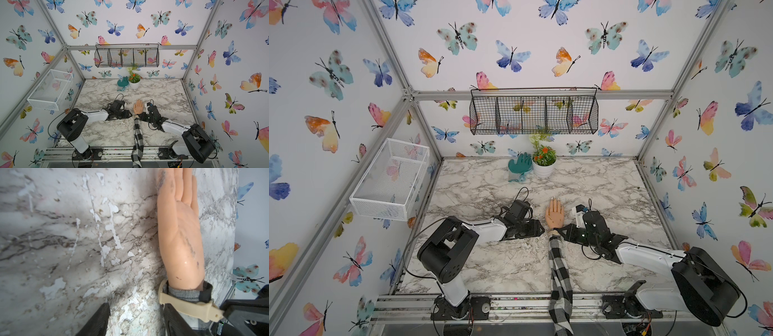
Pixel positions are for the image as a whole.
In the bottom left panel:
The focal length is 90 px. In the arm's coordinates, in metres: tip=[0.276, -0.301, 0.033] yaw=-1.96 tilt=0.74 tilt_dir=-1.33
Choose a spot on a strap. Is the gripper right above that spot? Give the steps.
Strap: pixel (181, 302)
Going straight down, the gripper lands at: (125, 298)
Error right in the image: about 0.053 m
Error up in the image: about -0.004 m
Image right, in the arm's axes = (cos(yaw), sin(yaw)) = (cos(-1.96), sin(-1.96)) = (-0.379, -0.925)
Image up, in the arm's axes = (-sin(yaw), cos(yaw)) = (0.925, -0.379)
Move = error right * image right + error up * image up = 0.053 * (-0.379, -0.925) + (-0.004) * (0.925, -0.379) = (-0.024, -0.048) m
Goal = tip + move = (0.276, -0.301) + (-0.024, -0.048) = (0.252, -0.349) m
Distance to move = sqrt((-0.024)^2 + (-0.048)^2) = 0.054 m
Lined up (within 0.02 m)? 0.054 >= 0.02, so no
